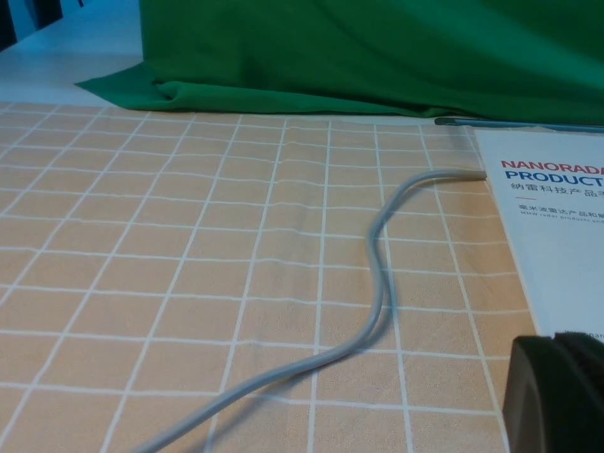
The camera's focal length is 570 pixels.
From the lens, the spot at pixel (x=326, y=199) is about 44.6cm away.
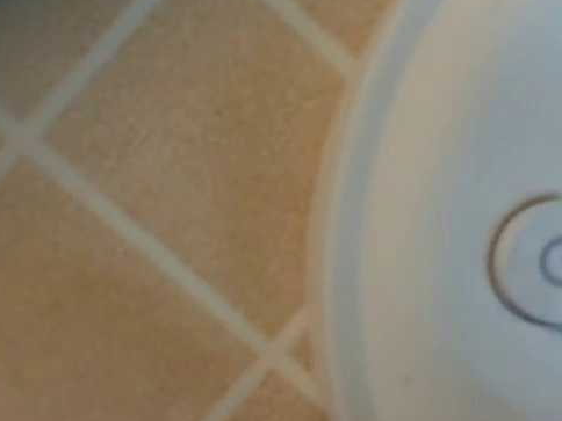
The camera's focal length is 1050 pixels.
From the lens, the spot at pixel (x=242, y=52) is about 14.6cm away.
